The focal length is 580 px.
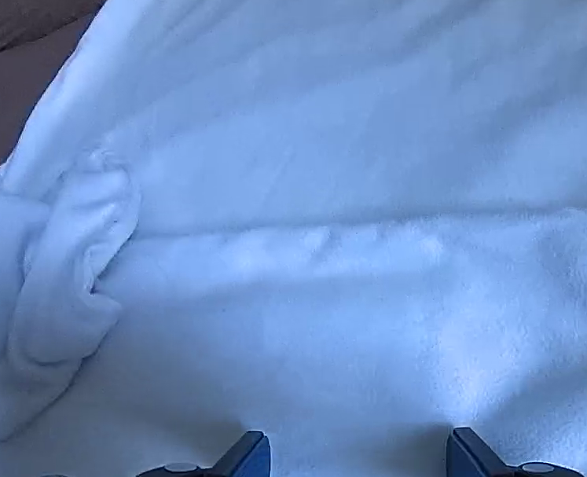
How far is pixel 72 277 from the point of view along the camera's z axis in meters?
0.227

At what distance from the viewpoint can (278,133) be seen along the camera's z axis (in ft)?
0.785

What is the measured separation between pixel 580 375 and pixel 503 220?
5.4 cm

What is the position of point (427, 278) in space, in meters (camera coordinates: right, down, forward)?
(0.038, 0.011, 0.163)

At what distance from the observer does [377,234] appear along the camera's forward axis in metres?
0.180

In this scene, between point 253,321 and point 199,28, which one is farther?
point 199,28

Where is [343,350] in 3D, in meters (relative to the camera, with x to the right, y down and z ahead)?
(0.014, 0.032, 0.161)

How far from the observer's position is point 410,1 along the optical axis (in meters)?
0.266

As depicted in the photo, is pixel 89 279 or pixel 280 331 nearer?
pixel 280 331

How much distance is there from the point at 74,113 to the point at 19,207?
9.3cm

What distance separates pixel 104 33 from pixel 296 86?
0.223 metres

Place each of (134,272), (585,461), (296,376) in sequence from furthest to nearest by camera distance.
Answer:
(134,272) > (296,376) > (585,461)

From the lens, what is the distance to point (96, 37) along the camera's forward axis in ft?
1.324

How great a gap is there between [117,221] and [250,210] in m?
0.065

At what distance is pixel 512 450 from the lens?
0.123 meters

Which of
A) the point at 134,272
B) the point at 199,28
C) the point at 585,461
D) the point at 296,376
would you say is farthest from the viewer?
the point at 199,28

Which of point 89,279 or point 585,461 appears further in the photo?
point 89,279

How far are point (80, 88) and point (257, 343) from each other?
0.271 m

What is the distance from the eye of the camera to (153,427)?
17.6 cm

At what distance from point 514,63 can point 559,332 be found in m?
0.120

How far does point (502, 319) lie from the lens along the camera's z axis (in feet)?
0.478

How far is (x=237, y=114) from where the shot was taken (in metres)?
0.261

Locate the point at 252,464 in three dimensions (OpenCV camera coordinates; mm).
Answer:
(-9, 47, 114)
